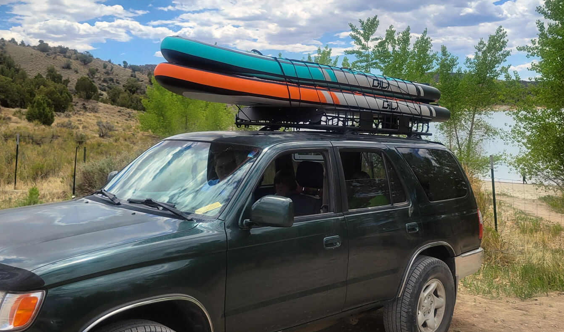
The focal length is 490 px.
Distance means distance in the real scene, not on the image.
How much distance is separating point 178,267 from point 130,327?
1.30ft

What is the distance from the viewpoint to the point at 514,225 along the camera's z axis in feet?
38.0

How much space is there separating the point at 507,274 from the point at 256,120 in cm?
513

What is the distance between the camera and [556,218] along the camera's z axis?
53.3 feet

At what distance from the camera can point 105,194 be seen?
3693 millimetres

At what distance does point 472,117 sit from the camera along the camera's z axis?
1370 inches

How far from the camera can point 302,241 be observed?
3.35 m

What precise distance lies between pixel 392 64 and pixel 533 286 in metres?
18.1

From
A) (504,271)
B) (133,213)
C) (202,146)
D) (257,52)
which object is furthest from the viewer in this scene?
(504,271)

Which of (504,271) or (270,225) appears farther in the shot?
(504,271)

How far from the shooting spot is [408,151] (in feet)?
14.9

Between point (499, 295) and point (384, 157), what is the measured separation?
3546 mm

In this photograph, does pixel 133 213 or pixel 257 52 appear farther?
pixel 257 52

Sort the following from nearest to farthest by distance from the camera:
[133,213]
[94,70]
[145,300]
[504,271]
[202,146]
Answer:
1. [145,300]
2. [133,213]
3. [202,146]
4. [504,271]
5. [94,70]

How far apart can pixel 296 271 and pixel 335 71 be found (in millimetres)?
2270

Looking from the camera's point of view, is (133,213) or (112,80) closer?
(133,213)

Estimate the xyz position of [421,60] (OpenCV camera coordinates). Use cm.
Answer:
(739, -560, 2591)

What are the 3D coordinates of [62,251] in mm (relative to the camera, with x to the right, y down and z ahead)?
(-1109, 432, 2472)

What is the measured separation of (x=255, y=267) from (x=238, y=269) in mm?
130

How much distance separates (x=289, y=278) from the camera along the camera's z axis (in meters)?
3.27

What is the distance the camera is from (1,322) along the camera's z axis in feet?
7.29

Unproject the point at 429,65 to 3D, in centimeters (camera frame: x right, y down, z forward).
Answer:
(821, -556, 2713)

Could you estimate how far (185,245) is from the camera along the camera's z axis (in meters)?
2.79
